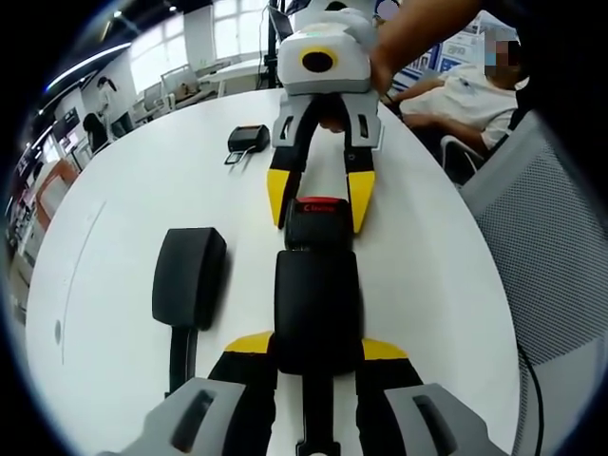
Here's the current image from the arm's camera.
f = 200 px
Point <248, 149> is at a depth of 23.1 cm.
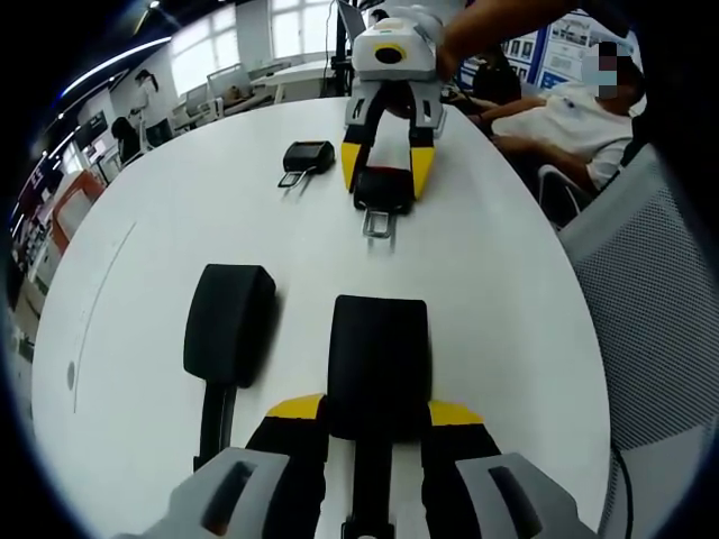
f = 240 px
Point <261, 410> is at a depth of 11.3 cm.
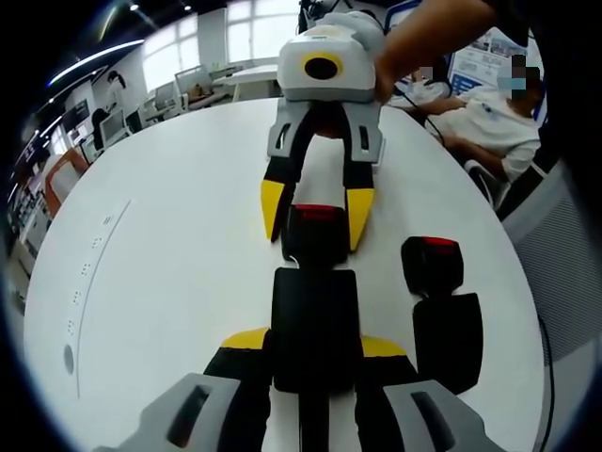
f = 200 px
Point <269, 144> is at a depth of 16.0 cm.
